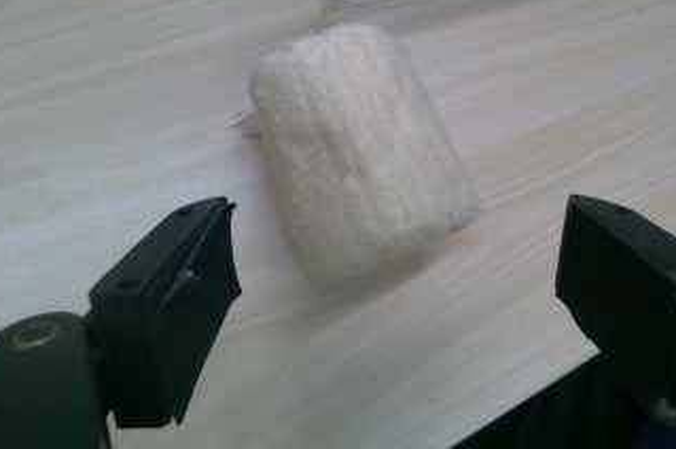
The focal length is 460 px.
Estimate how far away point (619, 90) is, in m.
0.255
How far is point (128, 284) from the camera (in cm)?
6.7
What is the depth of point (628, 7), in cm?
26.9
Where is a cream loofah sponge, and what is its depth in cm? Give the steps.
Pixel: (376, 187)
Edge pixels: (302, 39), (402, 252)
Apparent span = √((402 − 302)² + (252 − 39)²) = 235 px
True span ≈ 7.6 cm
Depth = focal length × true span / apparent span = 460 × 7.6 / 235 = 14.9 cm
